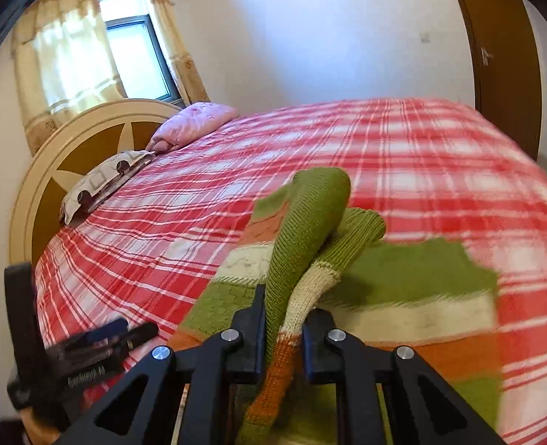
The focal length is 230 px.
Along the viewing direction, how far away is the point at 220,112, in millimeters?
1360 millimeters
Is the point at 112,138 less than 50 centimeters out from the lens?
nope
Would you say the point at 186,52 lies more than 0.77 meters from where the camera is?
yep
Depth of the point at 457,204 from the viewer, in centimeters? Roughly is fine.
24 centimeters
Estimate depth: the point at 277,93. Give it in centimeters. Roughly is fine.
197 centimeters
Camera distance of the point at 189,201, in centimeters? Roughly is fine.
51 centimeters
